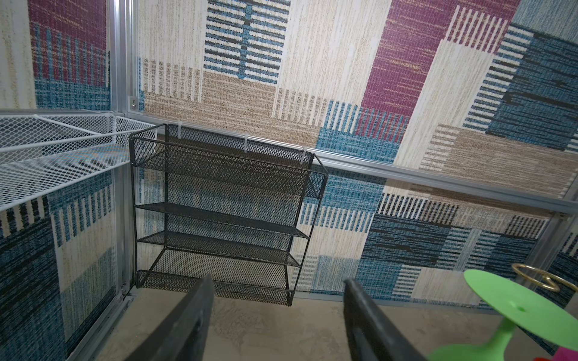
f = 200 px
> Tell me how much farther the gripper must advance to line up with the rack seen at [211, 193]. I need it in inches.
Roughly 14.5 inches.
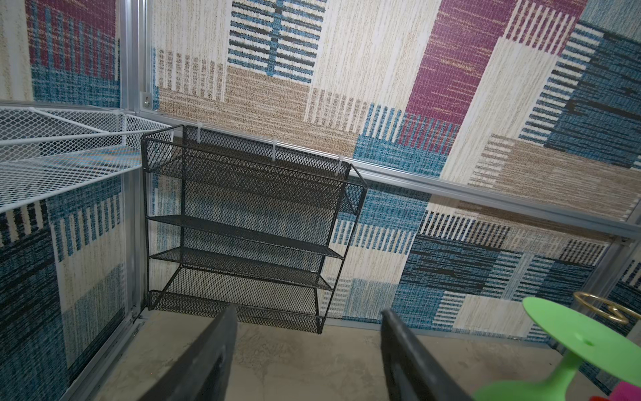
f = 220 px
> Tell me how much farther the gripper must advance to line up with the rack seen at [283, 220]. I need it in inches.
Roughly 14.8 inches.
